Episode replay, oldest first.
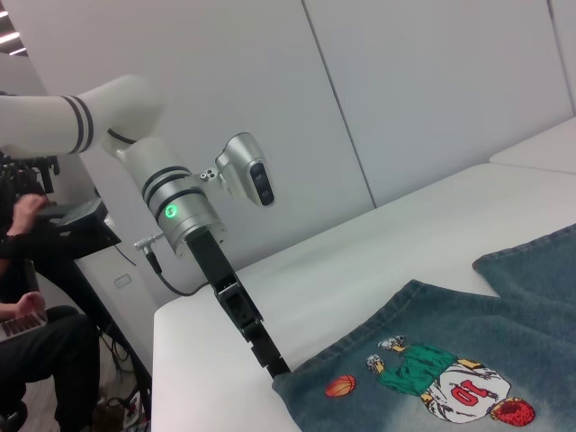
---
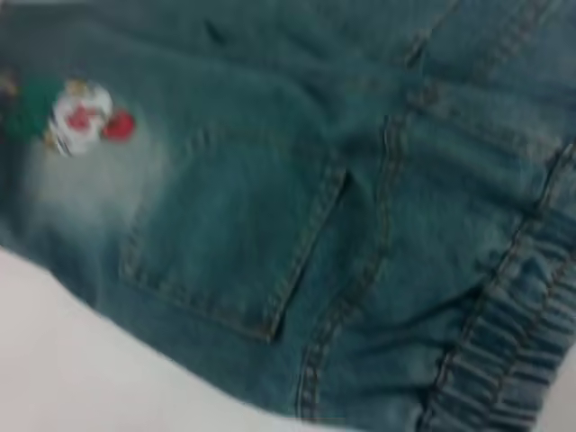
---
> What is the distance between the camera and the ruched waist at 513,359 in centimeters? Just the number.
25.2
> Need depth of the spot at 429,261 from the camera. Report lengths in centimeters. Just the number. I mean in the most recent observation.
28.2
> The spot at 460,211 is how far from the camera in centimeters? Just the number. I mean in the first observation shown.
77.4
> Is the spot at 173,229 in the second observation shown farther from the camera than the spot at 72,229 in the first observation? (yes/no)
No
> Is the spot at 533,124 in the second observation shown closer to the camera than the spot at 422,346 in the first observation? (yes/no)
Yes
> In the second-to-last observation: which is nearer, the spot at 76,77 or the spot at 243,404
spot at 243,404
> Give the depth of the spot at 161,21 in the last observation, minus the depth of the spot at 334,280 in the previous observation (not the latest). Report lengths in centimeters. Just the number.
-27.7
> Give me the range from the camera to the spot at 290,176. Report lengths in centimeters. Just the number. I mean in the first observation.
90.6
